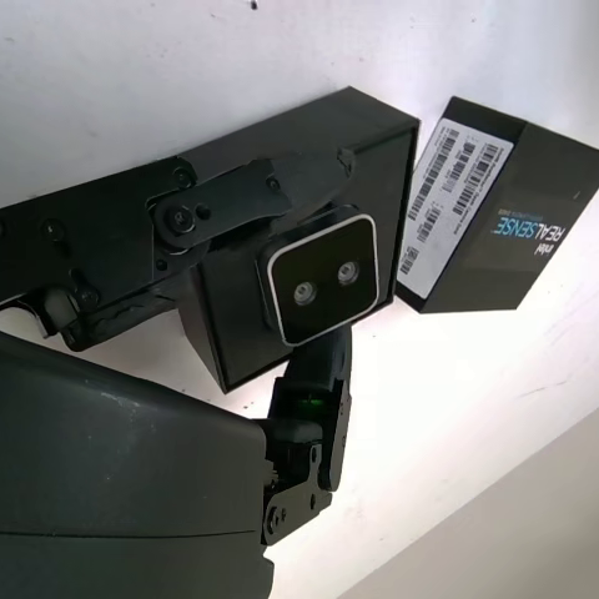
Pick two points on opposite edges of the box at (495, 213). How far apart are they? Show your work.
Real span ≈ 9.1 cm
Edges: (456, 311), (532, 124)
Span in the image = √((532 − 456)² + (311 − 124)²) = 202 px
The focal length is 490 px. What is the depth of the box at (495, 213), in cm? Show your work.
Depth = focal length × real span ÷ span in the image = 490 × 9.1 ÷ 202 = 22.1 cm
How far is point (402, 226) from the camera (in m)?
0.186
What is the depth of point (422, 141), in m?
0.220
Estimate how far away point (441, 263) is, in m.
0.218
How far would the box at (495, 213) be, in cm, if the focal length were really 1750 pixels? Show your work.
Depth = focal length × real span ÷ span in the image = 1750 × 9.1 ÷ 202 = 78.8 cm
